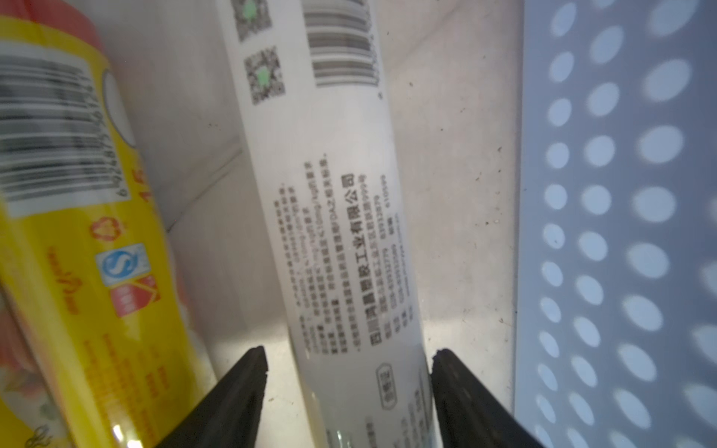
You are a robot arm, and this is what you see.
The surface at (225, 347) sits 11.4 cm from the camera.
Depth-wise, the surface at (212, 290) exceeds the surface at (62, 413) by 3.7 cm.
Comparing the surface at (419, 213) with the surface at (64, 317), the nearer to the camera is the surface at (64, 317).
